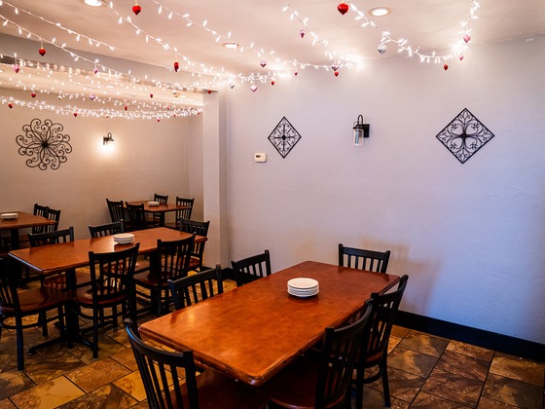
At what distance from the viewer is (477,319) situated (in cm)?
337

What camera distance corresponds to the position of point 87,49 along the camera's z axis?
3.59m

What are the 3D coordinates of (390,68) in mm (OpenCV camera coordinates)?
(1111, -1277, 3592)

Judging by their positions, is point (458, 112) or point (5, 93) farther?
point (5, 93)

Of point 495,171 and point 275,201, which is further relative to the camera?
point 275,201

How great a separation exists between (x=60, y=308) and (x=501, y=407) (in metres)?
3.46

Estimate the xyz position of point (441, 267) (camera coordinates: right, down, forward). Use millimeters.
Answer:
(1548, 576, 3507)

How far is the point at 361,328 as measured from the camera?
1.71 m

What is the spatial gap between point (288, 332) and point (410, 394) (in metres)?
1.38

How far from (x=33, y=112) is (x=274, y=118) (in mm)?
3847

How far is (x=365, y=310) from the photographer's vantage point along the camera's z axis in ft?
6.24

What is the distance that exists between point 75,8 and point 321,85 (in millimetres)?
2378

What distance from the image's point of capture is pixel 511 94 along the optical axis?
304cm

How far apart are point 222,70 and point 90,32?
160 centimetres

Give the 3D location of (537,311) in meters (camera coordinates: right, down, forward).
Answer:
(2.14, 0.86, 3.08)

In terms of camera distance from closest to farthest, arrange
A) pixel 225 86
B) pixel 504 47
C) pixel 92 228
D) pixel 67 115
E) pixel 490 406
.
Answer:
pixel 490 406 → pixel 504 47 → pixel 92 228 → pixel 225 86 → pixel 67 115

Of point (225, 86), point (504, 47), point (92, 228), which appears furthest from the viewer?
point (225, 86)

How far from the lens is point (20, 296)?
10.3 feet

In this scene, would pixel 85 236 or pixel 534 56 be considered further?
pixel 85 236

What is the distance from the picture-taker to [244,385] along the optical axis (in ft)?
6.25

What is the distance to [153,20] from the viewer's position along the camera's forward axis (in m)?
2.79

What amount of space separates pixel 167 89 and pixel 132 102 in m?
2.41

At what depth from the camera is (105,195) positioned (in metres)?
6.72
